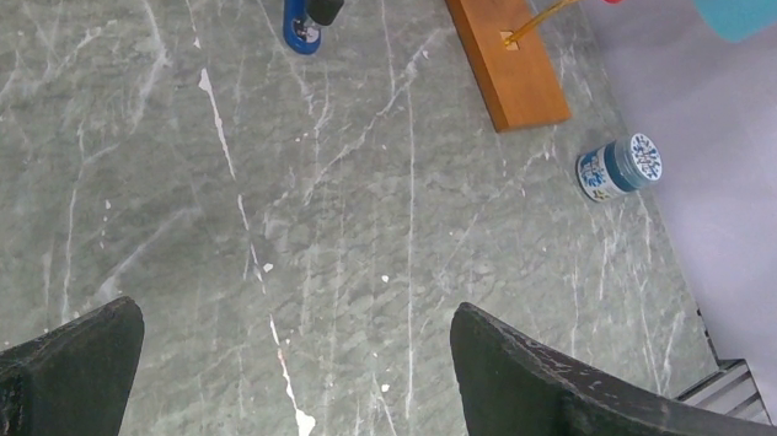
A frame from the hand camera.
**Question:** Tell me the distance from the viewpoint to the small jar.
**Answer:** About 60.7cm

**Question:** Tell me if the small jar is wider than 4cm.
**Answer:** Yes

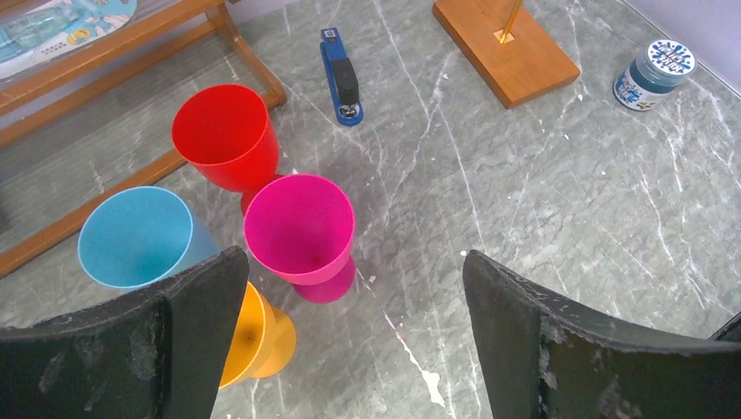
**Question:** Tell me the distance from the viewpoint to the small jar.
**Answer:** About 46.9cm

